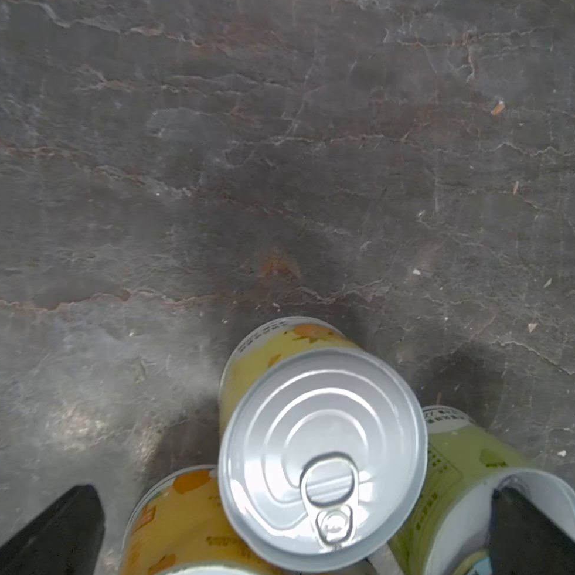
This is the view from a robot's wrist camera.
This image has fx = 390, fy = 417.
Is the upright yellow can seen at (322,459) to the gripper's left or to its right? right
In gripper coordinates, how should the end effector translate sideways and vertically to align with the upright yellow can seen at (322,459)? right by 1.3 cm, down by 2.4 cm
